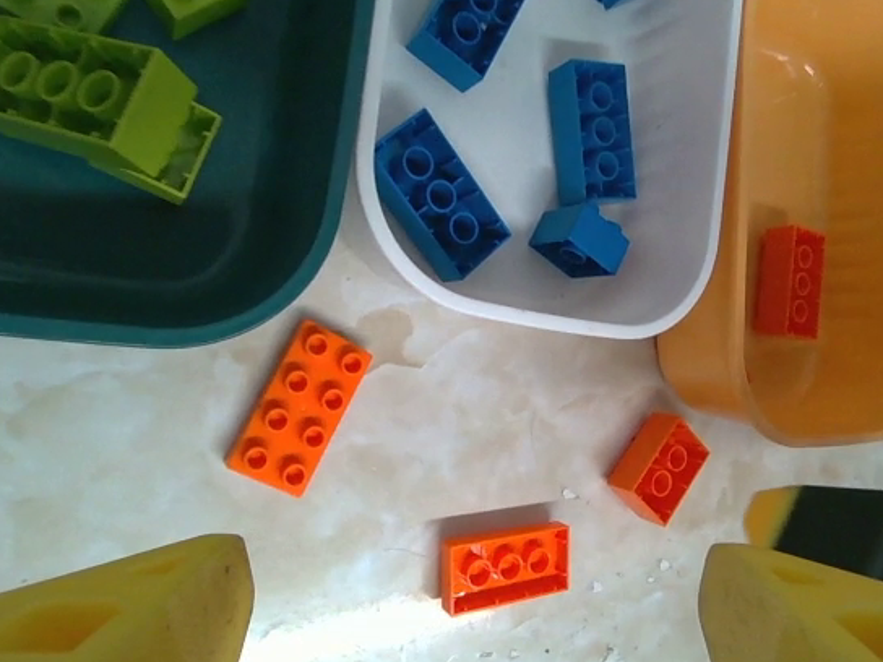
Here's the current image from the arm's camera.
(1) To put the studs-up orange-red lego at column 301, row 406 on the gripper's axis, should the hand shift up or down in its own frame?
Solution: Down
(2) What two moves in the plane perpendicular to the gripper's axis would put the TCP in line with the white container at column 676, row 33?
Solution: Right: 94 millimetres, up: 70 millimetres
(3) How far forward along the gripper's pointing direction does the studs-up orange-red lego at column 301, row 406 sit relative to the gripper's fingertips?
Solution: Roughly 143 millimetres
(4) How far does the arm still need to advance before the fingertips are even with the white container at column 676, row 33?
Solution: Roughly 269 millimetres
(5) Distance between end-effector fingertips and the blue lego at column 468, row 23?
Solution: Roughly 240 millimetres
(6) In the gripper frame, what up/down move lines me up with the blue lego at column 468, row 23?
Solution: Up: 74 millimetres
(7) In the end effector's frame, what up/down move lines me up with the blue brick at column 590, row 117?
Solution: Up: 34 millimetres
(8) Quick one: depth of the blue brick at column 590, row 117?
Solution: Roughly 296 millimetres
